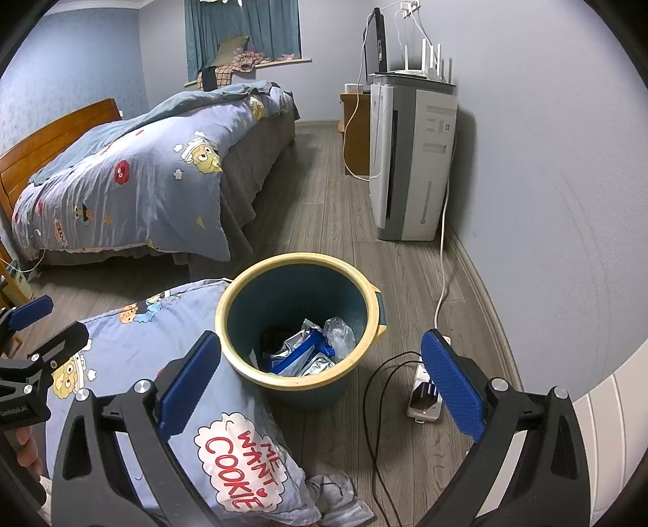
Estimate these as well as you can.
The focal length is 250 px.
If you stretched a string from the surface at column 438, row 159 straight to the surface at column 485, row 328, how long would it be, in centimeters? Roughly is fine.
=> 54 centimeters
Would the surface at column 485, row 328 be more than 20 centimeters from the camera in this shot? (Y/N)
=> Y
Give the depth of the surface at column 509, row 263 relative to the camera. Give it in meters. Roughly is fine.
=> 0.49 meters
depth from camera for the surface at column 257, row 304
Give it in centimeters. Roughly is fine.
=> 48 centimeters
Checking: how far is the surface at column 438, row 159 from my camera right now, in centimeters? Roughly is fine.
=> 69 centimeters
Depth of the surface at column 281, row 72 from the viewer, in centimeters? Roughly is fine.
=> 224 centimeters
